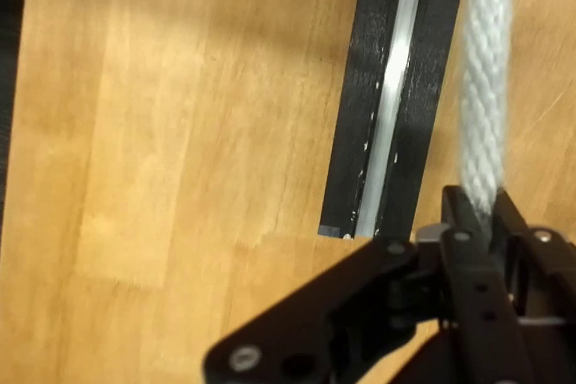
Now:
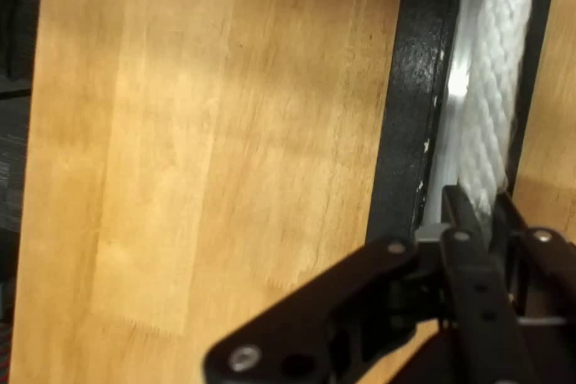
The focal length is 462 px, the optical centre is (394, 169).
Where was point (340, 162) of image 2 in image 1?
[295, 152]
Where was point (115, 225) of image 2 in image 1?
[99, 201]
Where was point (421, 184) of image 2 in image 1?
[362, 171]
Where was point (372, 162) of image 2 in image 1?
[321, 152]
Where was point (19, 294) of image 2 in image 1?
[2, 261]
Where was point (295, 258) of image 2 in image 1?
[258, 225]
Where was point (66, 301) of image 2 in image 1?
[51, 265]
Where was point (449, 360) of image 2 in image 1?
on the gripper
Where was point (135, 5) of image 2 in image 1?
[118, 20]
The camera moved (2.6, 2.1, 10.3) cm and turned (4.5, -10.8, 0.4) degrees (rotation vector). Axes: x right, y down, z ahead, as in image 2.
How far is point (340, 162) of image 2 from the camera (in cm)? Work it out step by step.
Match in image 1: (295, 152)
Lens distortion: small
Without the rotation = (295, 152) rotated by (-4.5, 10.8, -0.4) degrees = (384, 189)
Disparity in x = 384 − 340 = 44 px
Pixels from centre = 384 − 394 = -10 px
Depth = (focal length × move right − pixels from centre × move ahead) / disparity = (462 × 2.6 − (-10) × 10.3) / 44 = (1201.2 − (-103)) / 44 = 1304.2 / 44 = 29.6 cm
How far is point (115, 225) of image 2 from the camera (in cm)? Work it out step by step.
Match in image 1: (99, 201)
Lens distortion: small
Without the rotation = (99, 201) rotated by (-4.5, 10.8, -0.4) degrees = (208, 235)
Disparity in x = 208 − 115 = 93 px
Pixels from centre = 208 − 394 = -186 px
Depth = (focal length × move right − pixels from centre × move ahead) / disparity = (462 × 2.6 − (-186) × 10.3) / 93 = (1201.2 − (-1915.8)) / 93 = 3117 / 93 = 33.5 cm
